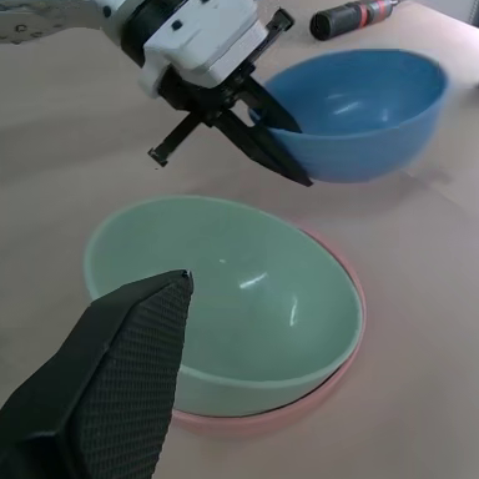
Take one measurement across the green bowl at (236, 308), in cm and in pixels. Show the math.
Real size ≈ 12.7 cm
Edges: (155, 200), (302, 395)
Size in the image = √((302 − 155)² + (395 − 200)²) = 244 px
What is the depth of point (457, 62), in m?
0.615
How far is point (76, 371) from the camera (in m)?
0.064
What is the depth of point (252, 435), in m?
0.253
